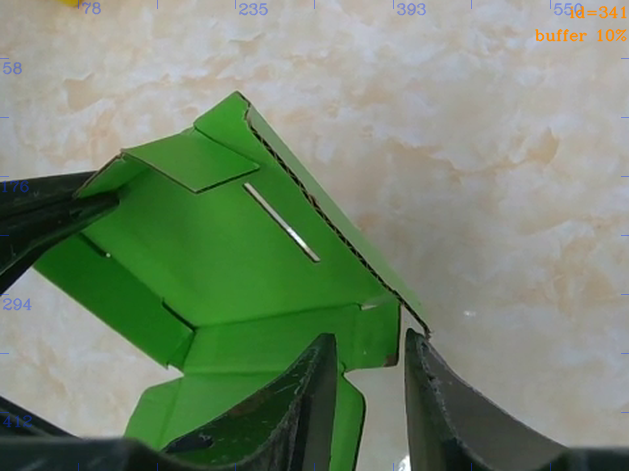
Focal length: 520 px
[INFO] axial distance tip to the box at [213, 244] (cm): 5
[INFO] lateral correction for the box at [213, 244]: left
